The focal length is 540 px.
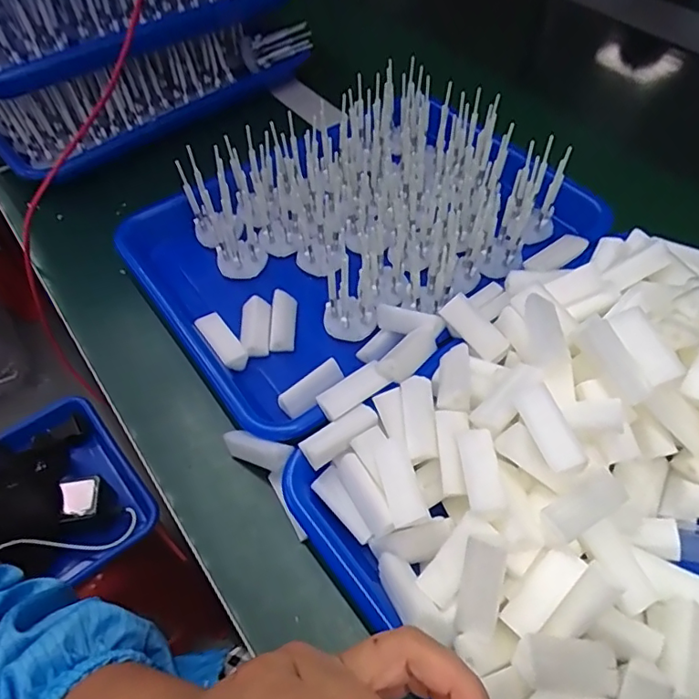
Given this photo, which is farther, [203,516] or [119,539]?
[119,539]

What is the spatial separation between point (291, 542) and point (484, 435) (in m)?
0.124

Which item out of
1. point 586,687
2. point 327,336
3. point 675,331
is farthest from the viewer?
point 327,336

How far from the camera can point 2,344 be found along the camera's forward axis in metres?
1.125

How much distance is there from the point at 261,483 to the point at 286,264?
0.613 ft

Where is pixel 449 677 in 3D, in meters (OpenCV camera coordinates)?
(0.035, 0.116, 0.187)

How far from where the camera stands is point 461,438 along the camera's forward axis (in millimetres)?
288

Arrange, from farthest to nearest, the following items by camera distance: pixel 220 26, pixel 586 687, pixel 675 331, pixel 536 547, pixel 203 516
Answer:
pixel 220 26 > pixel 203 516 > pixel 675 331 > pixel 536 547 > pixel 586 687

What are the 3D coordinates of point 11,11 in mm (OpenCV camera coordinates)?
(-275, -275, 445)

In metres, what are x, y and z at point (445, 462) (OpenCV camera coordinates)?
(0.051, 0.060, 0.286)

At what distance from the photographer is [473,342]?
33.8 cm

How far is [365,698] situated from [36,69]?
48.9 centimetres

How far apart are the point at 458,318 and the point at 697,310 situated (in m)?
0.127

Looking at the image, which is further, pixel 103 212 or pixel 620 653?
pixel 103 212

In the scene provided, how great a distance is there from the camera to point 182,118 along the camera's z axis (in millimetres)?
529

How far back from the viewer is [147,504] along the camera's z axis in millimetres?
661

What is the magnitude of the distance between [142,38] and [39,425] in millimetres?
510

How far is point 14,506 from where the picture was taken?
0.628m

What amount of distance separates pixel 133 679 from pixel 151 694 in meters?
0.025

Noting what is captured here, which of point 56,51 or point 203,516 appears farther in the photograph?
point 56,51

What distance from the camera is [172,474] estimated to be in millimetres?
338

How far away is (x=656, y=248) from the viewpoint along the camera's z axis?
347mm

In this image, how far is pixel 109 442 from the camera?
724mm
